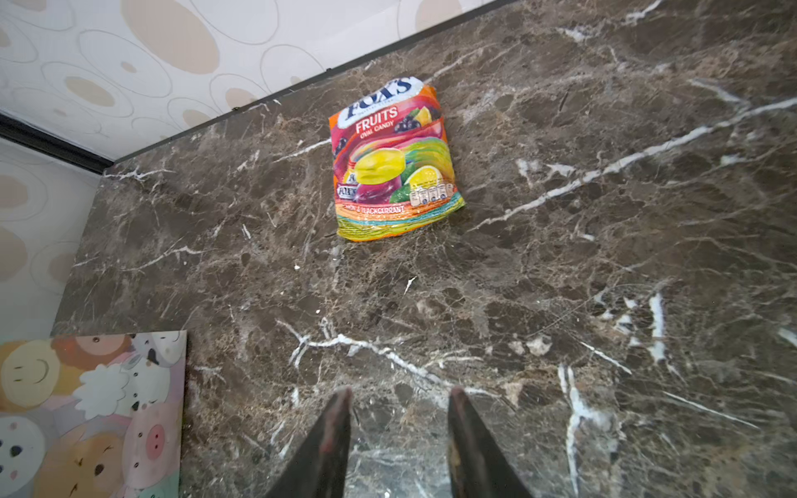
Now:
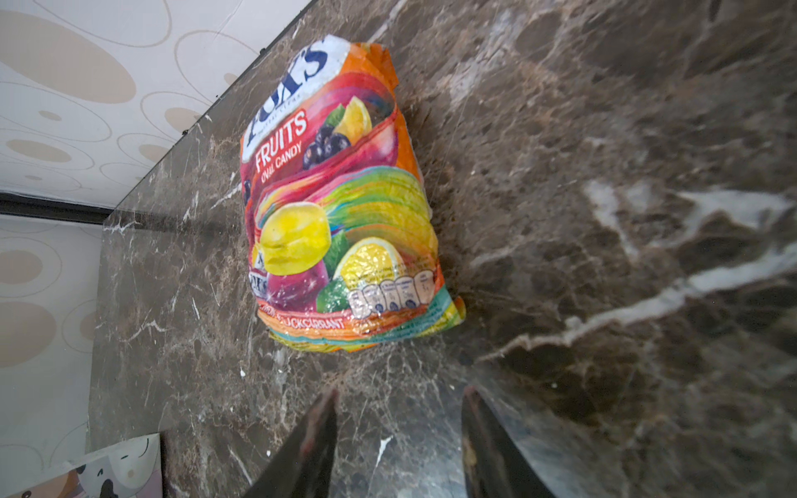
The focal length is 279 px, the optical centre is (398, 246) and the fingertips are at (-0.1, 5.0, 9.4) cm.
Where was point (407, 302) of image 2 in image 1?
[441, 195]
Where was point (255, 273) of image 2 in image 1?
[346, 186]
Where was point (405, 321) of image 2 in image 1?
[437, 207]
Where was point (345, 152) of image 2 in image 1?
[418, 128]
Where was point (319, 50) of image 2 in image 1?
[407, 82]
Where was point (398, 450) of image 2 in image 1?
[419, 282]
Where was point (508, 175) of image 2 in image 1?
[487, 155]
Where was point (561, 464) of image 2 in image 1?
[499, 266]
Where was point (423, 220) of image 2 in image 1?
[450, 164]
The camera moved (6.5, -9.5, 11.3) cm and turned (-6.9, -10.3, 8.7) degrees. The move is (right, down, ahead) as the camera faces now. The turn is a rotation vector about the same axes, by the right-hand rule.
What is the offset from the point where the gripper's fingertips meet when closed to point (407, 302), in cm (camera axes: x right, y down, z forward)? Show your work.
Same point in image 1: (441, 195)
Lens distortion: small
With the camera's turn undone = (441, 195) rotated by (6.9, 10.3, -8.7) degrees = (485, 146)
Shift in y = 146 - 302 = -156 px
Pixels from centre = 146 - 246 = -100 px
Depth = (focal length * move down - pixels from centre * move ahead) / shift = (279 * (-9.5) - (-100) * 11.3) / (-156) = (-2650.5 - (-1130)) / (-156) = -1520.5 / (-156) = 9.7 cm
Right of the camera: about 0.3 cm
Down from the camera: about 1.8 cm
From the fingertips = (right, down, depth) - fingertips = (0.3, 1.8, 9.7) - (-0.1, 5.0, 9.4) = (0.4, -3.2, 0.3) cm
Between the fingers? no
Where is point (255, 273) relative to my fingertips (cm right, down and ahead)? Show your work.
Same point in image 1: (346, 186)
Lens distortion: small
With the camera's turn undone = (346, 186) rotated by (6.9, 10.3, -8.7) degrees = (385, 156)
Shift in x = 385 - 255 = 130 px
Pixels from centre = 385 - 398 = -13 px
Depth = (focal length * move right - pixels from centre * move ahead) / shift = (279 * 6.5 - (-13) * 11.3) / 130 = (1813.5 - (-146.9)) / 130 = 1960.4 / 130 = 15.1 cm
Right of the camera = (x - centre x) * depth / focal length = (255 - 398) * 15.1 / 279 = -7.7 cm
Down from the camera = (y - centre y) * depth / focal length = (273 - 246) * 15.1 / 279 = 1.5 cm
From the fingertips = (right, down, depth) - fingertips = (-7.7, 1.5, 15.1) - (-0.1, 5.0, 9.4) = (-7.6, -3.5, 5.7) cm
Between the fingers? no
